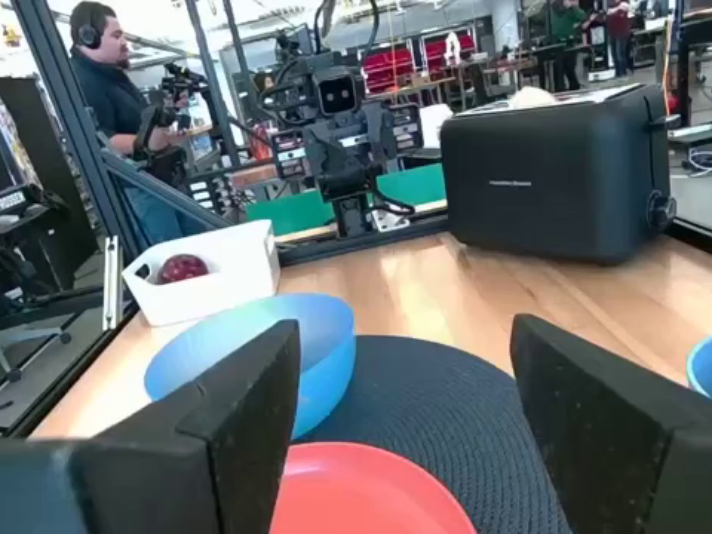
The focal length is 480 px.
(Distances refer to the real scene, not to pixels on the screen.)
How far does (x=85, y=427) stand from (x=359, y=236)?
18.05 inches

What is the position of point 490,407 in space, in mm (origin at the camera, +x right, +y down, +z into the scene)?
(100, 104, 358)

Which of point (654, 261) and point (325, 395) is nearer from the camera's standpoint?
point (325, 395)

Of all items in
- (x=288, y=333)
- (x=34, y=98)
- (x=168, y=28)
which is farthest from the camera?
(x=34, y=98)

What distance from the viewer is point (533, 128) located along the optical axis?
0.517 metres

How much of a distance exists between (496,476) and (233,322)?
27.7 cm

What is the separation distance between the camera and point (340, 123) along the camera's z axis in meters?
0.573

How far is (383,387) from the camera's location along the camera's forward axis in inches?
16.19

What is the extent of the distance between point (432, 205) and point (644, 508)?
2.690 ft

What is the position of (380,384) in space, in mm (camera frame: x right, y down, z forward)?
(21, 102, 417)

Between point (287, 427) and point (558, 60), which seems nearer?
point (287, 427)

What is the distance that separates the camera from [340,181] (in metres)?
0.736

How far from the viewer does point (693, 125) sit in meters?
4.082

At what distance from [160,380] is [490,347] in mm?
284

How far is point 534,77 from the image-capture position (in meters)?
4.612

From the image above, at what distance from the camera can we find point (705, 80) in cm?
398.5

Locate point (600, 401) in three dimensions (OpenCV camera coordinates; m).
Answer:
(0.036, 0.020, 0.072)

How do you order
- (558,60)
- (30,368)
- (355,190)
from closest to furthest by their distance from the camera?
(355,190) → (30,368) → (558,60)

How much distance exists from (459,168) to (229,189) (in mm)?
1716

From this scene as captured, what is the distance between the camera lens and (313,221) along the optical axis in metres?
2.029

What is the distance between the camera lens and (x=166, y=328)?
2.122 ft

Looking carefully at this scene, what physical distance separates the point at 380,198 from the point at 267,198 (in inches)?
56.47

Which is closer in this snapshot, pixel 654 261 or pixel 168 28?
pixel 654 261
